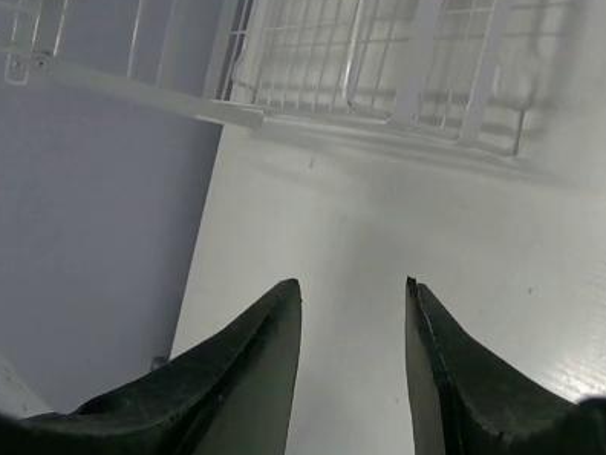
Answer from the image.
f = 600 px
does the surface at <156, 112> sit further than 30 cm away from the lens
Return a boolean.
true
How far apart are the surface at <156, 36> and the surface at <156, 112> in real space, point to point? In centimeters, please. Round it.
9 cm
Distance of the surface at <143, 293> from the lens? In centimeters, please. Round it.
82 cm
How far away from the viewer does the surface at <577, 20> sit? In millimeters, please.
350 mm
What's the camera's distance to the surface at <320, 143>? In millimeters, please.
573 mm
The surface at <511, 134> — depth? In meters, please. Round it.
0.38 m
